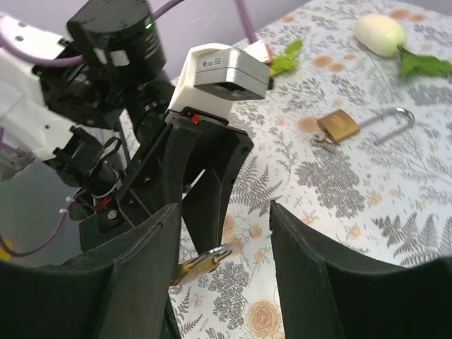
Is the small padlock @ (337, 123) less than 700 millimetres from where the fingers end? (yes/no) yes
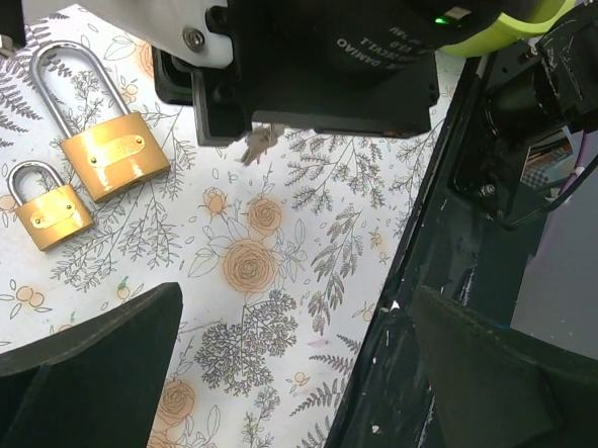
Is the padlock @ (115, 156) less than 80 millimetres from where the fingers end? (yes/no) no
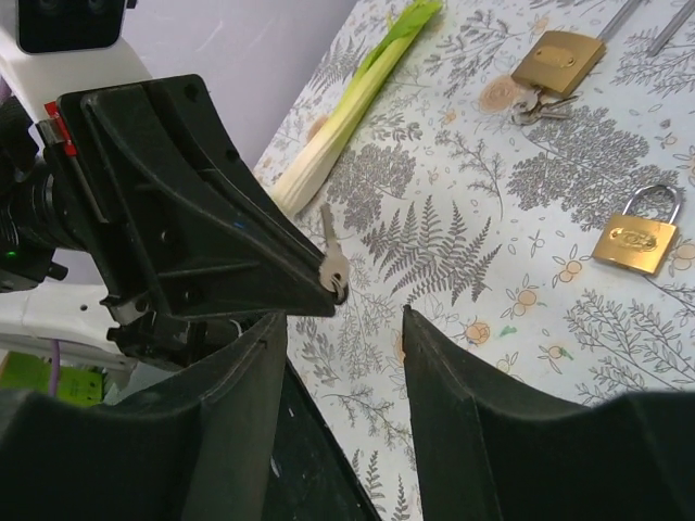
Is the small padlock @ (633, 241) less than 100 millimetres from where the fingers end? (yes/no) no
